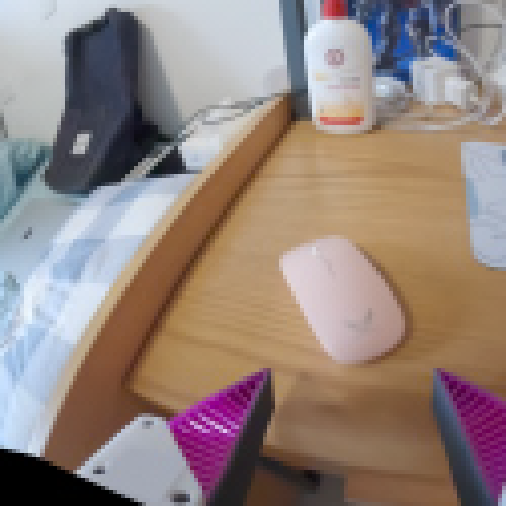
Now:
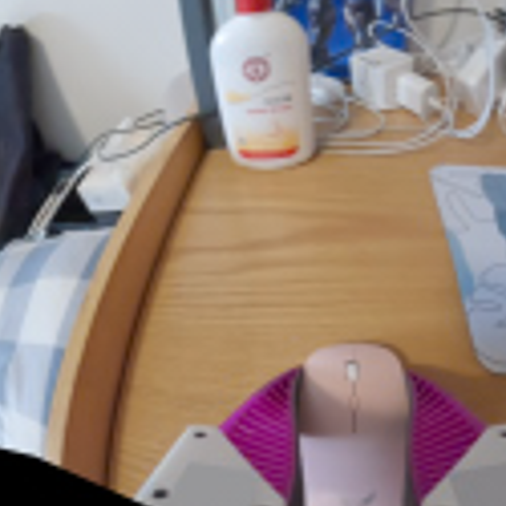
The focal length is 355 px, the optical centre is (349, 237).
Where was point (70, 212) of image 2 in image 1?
[167, 168]
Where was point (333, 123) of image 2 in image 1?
[393, 109]
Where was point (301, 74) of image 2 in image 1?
[367, 64]
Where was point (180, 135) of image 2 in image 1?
[273, 106]
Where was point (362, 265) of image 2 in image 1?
[397, 191]
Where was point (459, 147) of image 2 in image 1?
[490, 132]
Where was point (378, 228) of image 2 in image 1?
[413, 172]
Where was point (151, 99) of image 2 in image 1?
[249, 84]
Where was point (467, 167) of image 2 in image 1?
[493, 144]
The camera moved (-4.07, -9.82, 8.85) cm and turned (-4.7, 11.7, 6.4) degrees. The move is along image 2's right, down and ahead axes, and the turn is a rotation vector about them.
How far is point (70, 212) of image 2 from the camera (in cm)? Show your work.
Match in image 1: (167, 168)
Lens distortion: too large to triangulate
Depth: about 46.7 cm
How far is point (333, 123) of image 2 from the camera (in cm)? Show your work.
Match in image 1: (393, 109)
Lens distortion: too large to triangulate
Depth: about 39.2 cm
